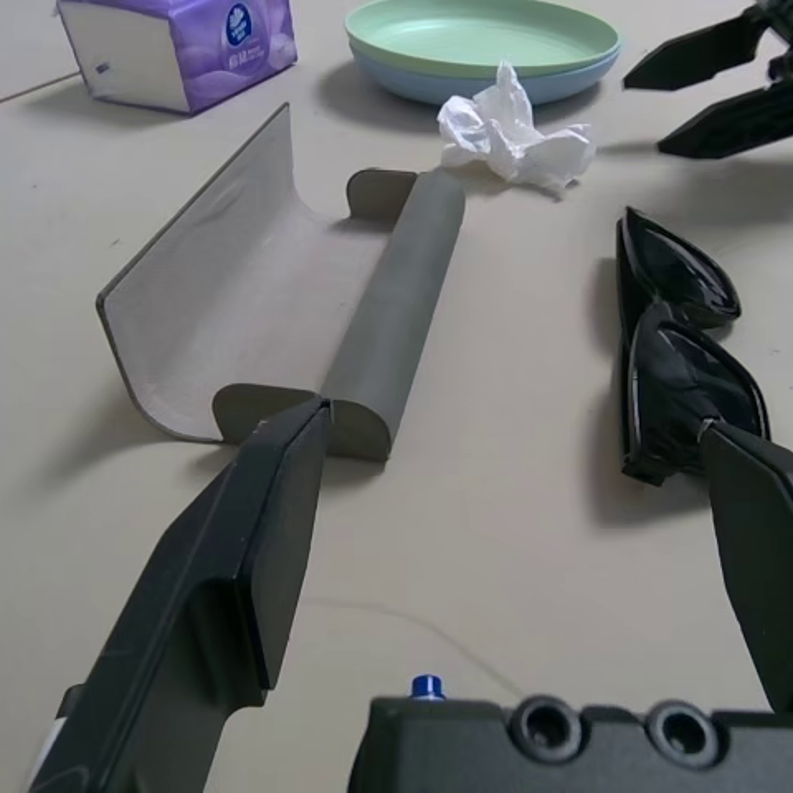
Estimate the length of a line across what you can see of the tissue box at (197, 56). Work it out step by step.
Actual size: about 14.6 cm
Endpoints: (76, 56), (296, 56)
Size in pixels = 296 - 76 = 220 px
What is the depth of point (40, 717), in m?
0.161
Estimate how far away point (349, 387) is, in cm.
20.5
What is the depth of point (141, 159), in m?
0.380
